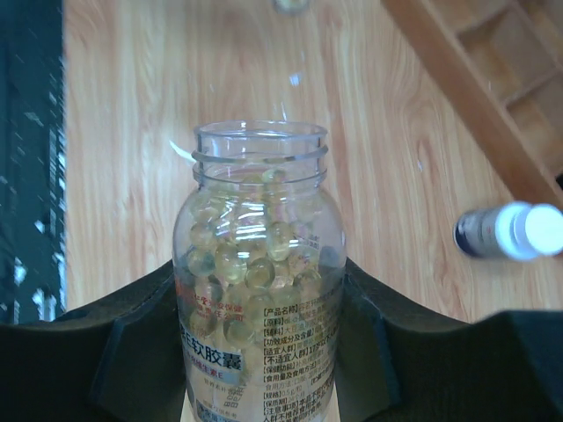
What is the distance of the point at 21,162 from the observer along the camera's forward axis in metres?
0.311

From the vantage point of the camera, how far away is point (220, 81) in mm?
346

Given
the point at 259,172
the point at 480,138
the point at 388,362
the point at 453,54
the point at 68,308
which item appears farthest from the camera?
the point at 480,138

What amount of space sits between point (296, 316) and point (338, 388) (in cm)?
4.3

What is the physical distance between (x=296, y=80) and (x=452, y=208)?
21.2 centimetres

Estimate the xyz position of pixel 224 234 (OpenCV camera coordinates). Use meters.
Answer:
(-0.013, 0.006, 0.084)

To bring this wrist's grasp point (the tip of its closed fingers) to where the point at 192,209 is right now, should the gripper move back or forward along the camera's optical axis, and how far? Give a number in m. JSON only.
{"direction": "back", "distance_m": 0.057}

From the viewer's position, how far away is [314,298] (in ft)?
0.291

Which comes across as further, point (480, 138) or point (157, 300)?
point (480, 138)

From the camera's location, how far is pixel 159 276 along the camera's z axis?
0.345 feet

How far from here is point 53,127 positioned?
319 mm

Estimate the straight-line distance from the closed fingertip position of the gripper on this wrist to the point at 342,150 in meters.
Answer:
0.230

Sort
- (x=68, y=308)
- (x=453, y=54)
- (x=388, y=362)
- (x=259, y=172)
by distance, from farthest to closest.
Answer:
1. (x=453, y=54)
2. (x=68, y=308)
3. (x=259, y=172)
4. (x=388, y=362)

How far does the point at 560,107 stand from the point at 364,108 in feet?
0.689

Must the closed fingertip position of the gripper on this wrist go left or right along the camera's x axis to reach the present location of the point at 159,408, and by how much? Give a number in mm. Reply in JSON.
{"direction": "left", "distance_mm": 26}

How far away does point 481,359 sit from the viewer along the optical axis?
3.9cm

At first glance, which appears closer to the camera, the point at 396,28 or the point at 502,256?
the point at 502,256

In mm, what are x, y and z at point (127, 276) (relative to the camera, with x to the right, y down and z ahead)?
(-137, 62, 310)

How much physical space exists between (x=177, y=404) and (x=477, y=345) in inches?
3.88

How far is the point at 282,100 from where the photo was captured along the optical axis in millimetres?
351

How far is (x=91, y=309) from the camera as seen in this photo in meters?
0.081

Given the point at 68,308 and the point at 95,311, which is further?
the point at 68,308

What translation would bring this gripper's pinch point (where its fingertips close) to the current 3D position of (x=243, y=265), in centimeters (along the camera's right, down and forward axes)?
(-0.2, -0.6, -6.6)

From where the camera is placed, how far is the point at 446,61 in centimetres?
34.8

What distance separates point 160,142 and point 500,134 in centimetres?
33.7

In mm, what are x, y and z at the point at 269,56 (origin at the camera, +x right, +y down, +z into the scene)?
(-10, -159, 356)

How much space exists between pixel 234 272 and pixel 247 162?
0.088ft
